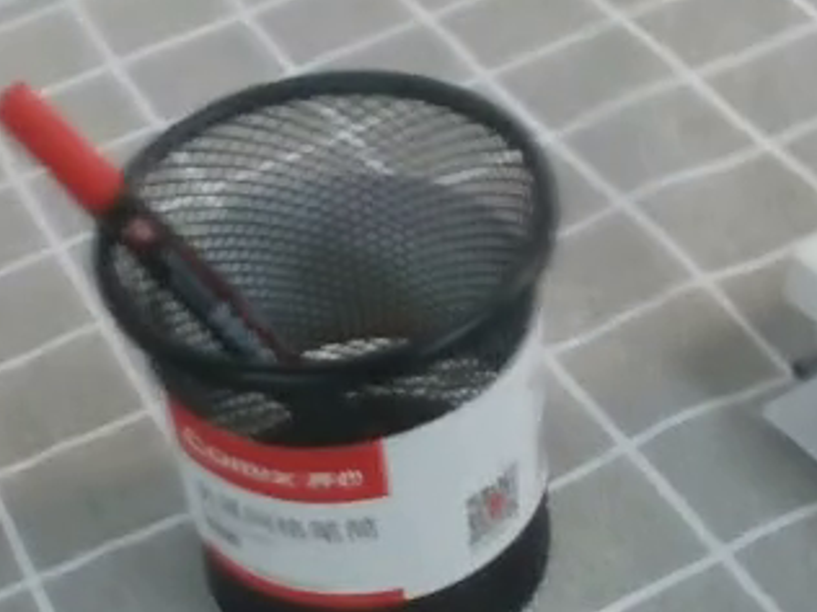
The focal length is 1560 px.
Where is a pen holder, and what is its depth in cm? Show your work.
Location: (339, 386)
Opposite edges: (153, 370), (538, 379)
Size in pixels = √((538 − 153)² + (379 − 370)²) = 385 px
Physical size ≈ 7.5 cm
Distance from the camera = focal length × physical size / size in pixels = 1560 × 7.5 / 385 = 30.4 cm
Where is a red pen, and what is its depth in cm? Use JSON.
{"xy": [76, 161], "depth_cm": 29.2}
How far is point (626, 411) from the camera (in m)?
0.394
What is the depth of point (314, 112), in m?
0.330
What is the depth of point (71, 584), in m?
0.387
